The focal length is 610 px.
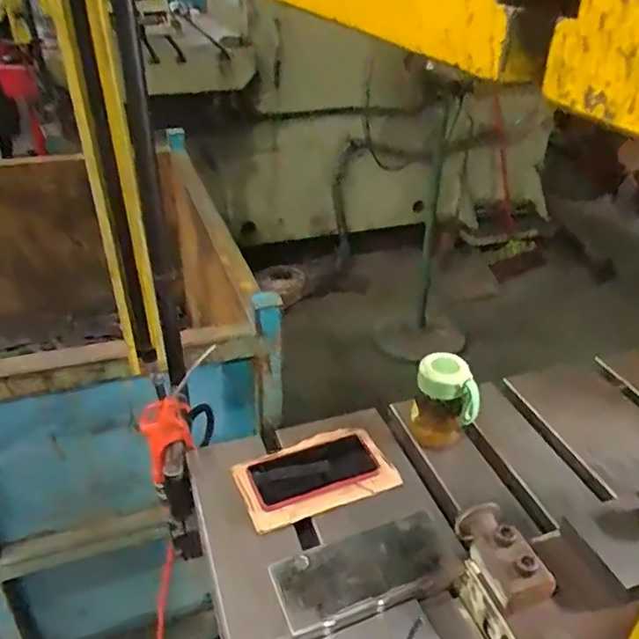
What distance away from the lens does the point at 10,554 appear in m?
1.194

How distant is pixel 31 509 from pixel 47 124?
1.806 m

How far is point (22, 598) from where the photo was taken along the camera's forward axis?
4.364 feet

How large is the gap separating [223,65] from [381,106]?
694 millimetres

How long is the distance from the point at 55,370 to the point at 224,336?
27.9cm

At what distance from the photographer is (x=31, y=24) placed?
7.612ft

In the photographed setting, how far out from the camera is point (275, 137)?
280.0 cm

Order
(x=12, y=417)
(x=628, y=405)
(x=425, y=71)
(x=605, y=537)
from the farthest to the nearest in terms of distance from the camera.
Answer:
(x=425, y=71) → (x=12, y=417) → (x=628, y=405) → (x=605, y=537)

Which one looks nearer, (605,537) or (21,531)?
(605,537)

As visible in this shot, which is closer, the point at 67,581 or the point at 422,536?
the point at 422,536

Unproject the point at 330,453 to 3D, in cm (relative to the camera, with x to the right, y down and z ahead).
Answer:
(1.5, 18.5, 84.8)

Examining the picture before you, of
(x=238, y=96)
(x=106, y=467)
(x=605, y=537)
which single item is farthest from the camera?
(x=238, y=96)

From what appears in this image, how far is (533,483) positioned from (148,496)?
0.790 m

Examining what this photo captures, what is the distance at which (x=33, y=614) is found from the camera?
1.360 meters

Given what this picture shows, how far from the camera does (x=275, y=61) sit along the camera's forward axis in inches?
100.01

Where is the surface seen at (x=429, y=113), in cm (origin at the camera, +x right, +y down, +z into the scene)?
(46.8, -87.5, 260.2)

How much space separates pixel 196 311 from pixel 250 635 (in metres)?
0.731

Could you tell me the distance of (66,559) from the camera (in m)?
1.259

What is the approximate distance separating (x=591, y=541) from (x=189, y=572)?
1.161 metres

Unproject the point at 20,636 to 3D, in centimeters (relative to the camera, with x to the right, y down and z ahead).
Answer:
(-66.8, 70.9, 137.2)

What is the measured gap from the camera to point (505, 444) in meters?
0.951

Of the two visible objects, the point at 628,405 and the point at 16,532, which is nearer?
the point at 628,405

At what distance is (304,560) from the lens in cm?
55.6
